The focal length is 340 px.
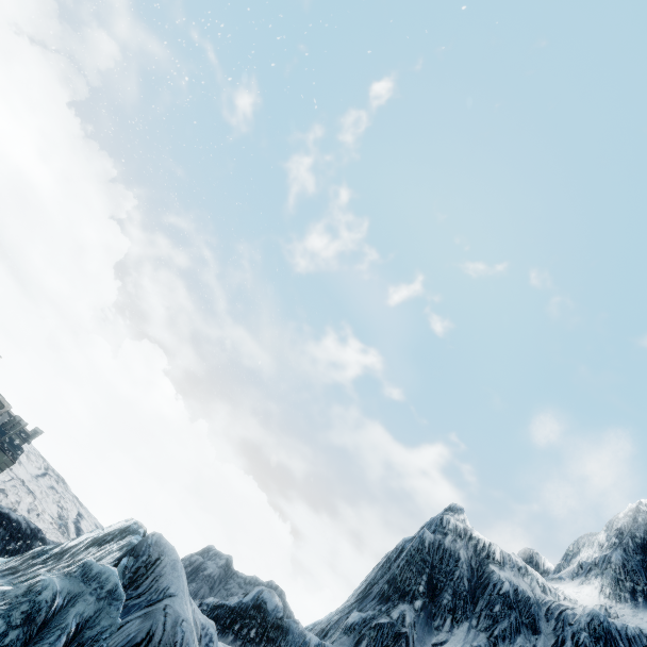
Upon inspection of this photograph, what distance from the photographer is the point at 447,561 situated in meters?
19.5

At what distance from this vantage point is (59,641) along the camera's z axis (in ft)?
13.2

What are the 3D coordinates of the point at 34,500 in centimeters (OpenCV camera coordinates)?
(-3209, 1968, 3712)

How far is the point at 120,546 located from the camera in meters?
6.20

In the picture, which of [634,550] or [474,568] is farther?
[634,550]

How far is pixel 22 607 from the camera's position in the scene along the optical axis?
3.97 meters

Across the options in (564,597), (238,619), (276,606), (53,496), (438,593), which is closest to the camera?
(238,619)

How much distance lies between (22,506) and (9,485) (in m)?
2.48

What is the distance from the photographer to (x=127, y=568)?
19.1 ft

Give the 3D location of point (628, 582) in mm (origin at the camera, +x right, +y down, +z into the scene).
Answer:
(17786, 15168, 20155)

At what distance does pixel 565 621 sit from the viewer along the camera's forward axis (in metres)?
16.8

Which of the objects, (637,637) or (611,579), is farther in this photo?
(611,579)

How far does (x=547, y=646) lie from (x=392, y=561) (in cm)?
796

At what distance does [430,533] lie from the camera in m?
21.1

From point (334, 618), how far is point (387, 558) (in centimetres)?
509

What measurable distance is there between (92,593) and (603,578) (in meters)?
28.3

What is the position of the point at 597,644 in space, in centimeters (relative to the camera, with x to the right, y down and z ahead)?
(1132, 1329, 1424)

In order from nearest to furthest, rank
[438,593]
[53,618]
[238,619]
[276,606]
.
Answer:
[53,618], [238,619], [276,606], [438,593]

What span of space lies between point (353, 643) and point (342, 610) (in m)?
3.61

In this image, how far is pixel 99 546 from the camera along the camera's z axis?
641 centimetres

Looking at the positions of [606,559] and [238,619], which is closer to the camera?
[238,619]

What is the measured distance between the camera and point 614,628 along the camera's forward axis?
15.7m

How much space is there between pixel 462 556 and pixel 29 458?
55.2m
